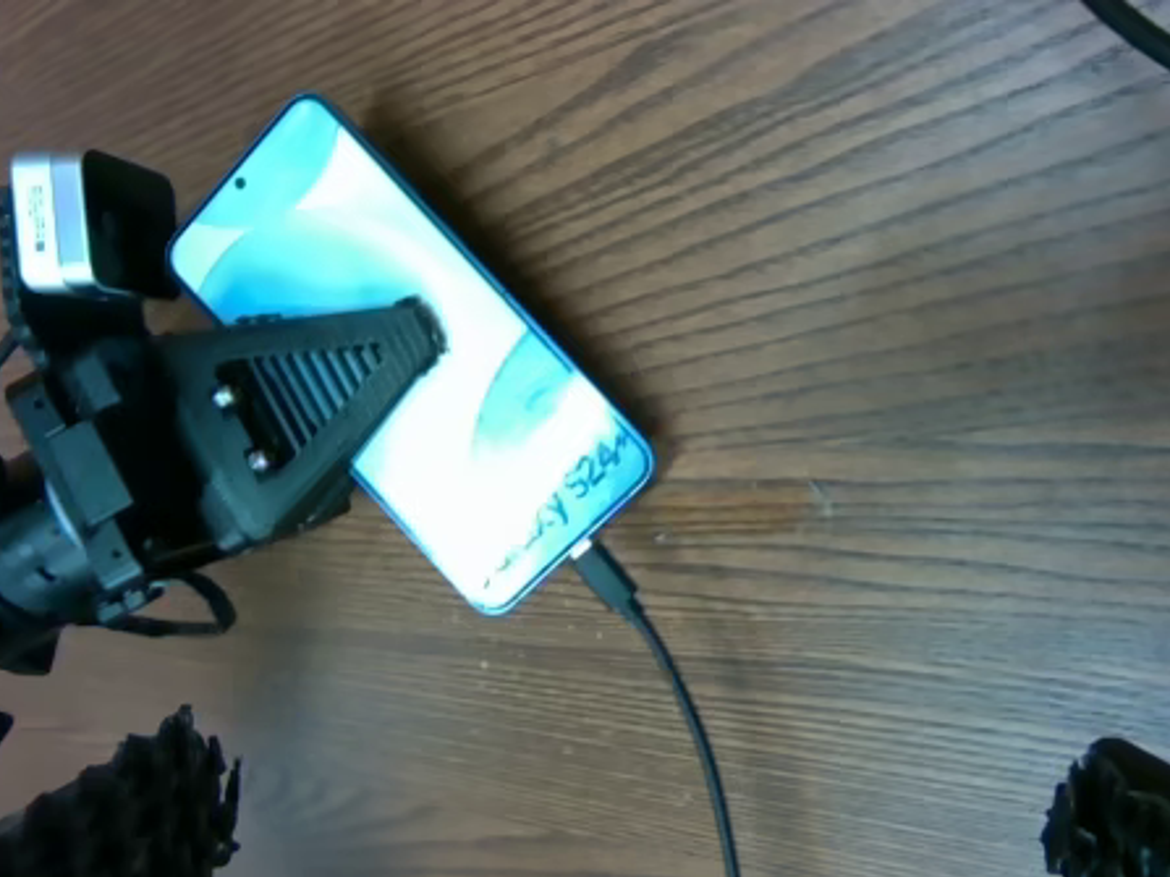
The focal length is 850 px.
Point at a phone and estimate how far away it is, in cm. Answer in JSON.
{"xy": [506, 459], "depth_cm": 26.3}
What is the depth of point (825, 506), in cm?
25.3
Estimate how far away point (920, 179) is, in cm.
21.3
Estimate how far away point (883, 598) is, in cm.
25.4
